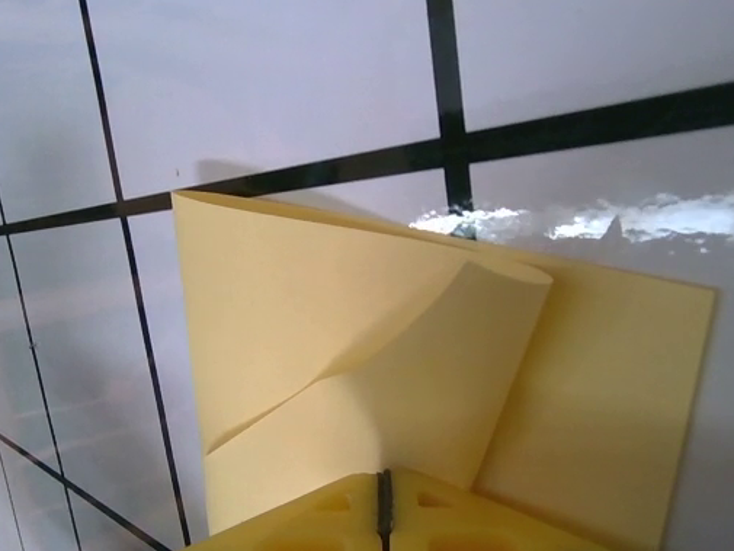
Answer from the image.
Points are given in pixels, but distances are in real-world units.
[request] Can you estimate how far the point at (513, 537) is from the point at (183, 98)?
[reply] 9.8 centimetres.
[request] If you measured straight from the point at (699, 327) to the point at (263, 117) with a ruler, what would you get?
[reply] 7.4 centimetres.
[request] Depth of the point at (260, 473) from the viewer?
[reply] 11.7 centimetres.
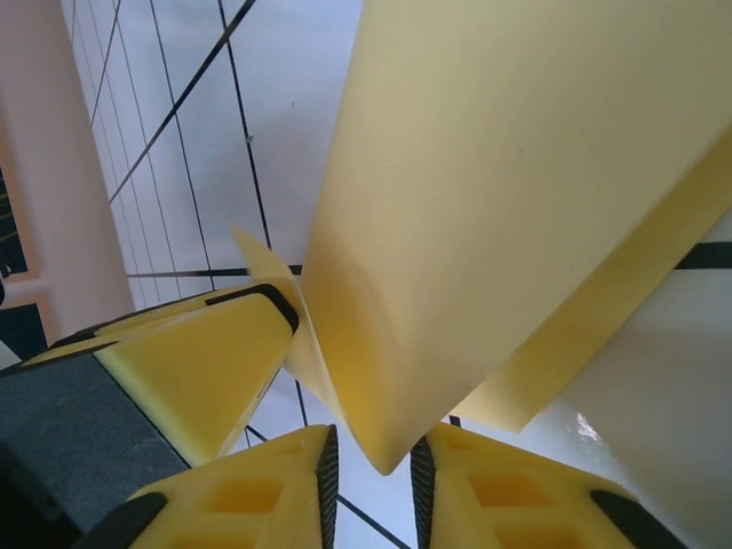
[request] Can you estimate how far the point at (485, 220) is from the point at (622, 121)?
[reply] 3.2 centimetres.
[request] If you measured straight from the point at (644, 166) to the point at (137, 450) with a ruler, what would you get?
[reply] 11.2 centimetres.
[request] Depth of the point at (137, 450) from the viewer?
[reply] 9.8 centimetres.
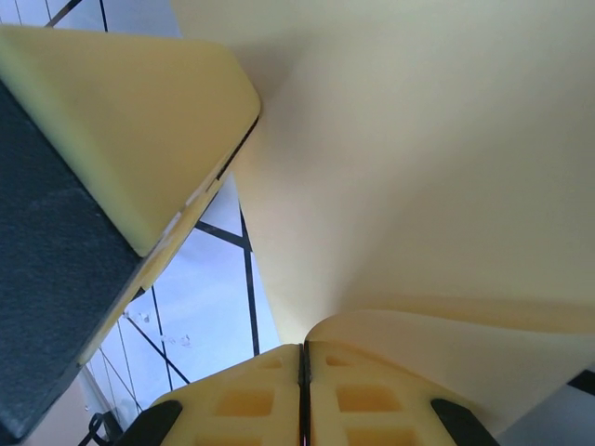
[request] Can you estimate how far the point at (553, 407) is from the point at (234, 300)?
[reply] 10.2 centimetres.
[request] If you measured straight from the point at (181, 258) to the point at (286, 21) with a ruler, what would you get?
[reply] 11.4 centimetres.
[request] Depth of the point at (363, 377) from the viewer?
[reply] 7.0 centimetres.
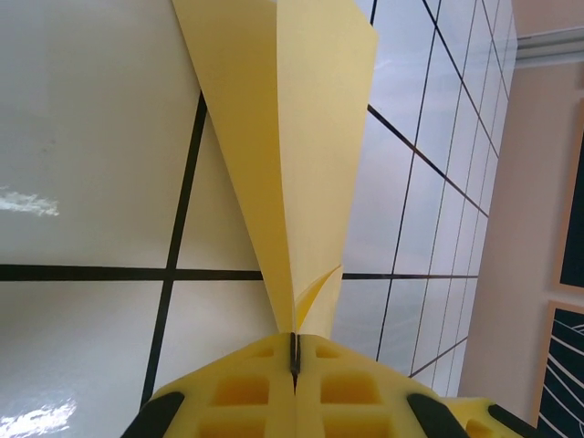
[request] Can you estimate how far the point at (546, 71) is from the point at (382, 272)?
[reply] 62.0 centimetres.
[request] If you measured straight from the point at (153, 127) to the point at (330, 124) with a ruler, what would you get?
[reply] 9.0 centimetres.
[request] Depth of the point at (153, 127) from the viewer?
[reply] 10.6 centimetres.
